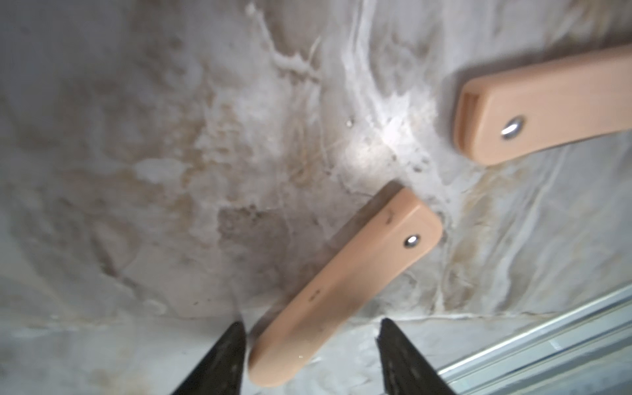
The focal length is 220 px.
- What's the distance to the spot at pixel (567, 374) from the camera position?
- The depth is 15.3 centimetres.
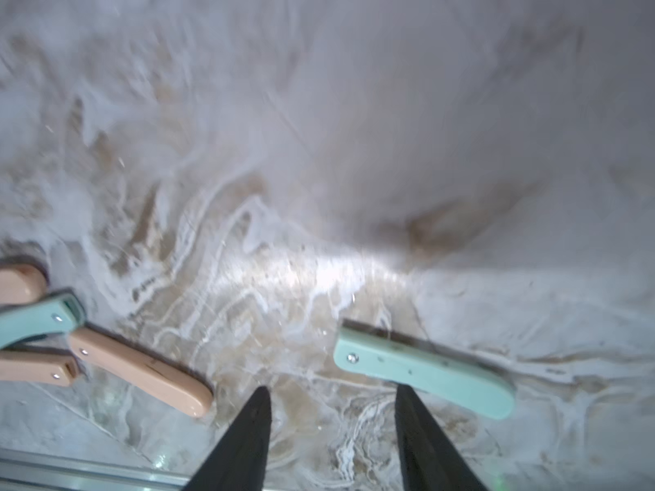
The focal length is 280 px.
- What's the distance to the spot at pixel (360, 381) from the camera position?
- The depth is 16.2 centimetres.
